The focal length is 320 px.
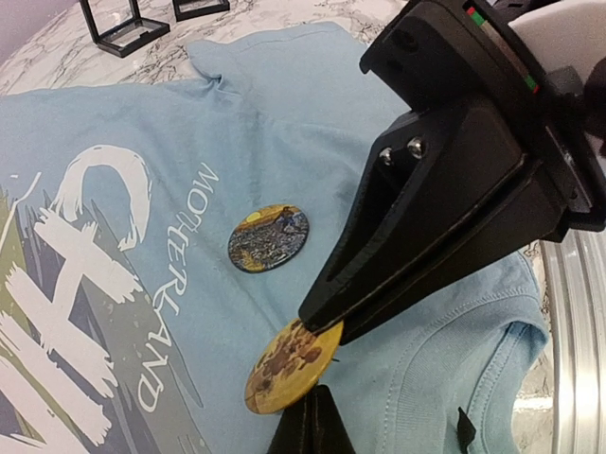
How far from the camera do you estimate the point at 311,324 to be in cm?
9.2

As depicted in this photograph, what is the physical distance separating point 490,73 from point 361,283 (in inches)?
2.58

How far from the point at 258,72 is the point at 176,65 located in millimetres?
86

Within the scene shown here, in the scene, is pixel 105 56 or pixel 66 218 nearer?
pixel 66 218

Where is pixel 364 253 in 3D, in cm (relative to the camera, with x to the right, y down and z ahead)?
(1.5, 0.5, 8.6)

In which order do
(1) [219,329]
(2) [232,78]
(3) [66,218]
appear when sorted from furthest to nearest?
1. (2) [232,78]
2. (3) [66,218]
3. (1) [219,329]

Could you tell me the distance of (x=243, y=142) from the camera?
8.06 inches

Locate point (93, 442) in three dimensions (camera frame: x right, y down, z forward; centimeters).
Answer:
(-10.9, 10.5, 11.1)

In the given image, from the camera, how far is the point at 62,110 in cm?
22.4

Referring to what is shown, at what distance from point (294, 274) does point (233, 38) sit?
0.876ft

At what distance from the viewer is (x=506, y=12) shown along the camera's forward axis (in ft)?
0.28

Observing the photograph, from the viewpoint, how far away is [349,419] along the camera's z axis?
0.326 feet

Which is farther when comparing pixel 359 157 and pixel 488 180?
pixel 359 157

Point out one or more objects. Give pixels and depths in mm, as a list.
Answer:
- yellow brooch [294,367]: 89 mm
- T-shirt [123,113]: 220 mm

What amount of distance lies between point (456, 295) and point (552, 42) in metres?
0.11

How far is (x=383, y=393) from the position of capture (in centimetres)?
10.5

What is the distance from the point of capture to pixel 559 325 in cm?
15.9

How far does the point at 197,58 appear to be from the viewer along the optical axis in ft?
0.87
